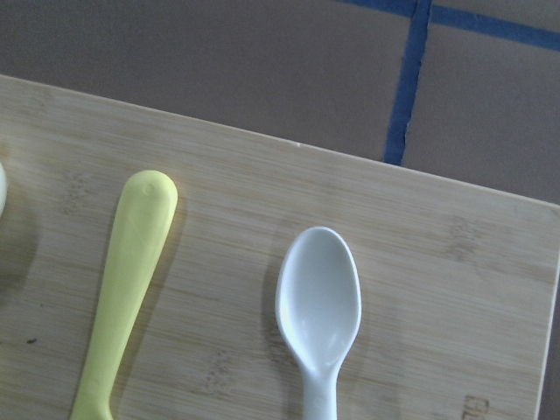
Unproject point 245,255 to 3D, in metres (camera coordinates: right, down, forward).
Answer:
(-0.015, 0.018, 0.171)

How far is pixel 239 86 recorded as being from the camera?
7.75 inches

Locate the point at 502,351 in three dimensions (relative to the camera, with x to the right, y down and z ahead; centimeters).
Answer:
(9.2, 5.7, 16.8)

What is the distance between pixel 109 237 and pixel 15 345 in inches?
2.22

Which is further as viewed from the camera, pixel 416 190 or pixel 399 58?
pixel 399 58

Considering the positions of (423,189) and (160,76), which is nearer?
(423,189)

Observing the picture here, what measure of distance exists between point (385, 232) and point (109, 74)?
0.149 meters

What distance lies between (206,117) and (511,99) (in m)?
0.148

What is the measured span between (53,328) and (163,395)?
52mm

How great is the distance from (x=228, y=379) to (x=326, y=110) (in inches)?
5.04

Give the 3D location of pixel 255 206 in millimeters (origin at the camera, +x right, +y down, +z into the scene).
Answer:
(-11, -2, 174)

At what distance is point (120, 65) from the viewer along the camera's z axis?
0.197 metres

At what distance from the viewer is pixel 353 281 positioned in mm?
166

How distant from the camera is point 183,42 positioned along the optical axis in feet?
0.655

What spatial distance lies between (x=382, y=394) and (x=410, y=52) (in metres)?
0.159

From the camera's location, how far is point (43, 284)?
16.7cm

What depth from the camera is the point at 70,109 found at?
7.03 inches

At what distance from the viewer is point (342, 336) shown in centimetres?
16.2

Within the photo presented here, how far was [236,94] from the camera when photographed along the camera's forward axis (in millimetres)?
196

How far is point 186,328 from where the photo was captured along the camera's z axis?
167 millimetres
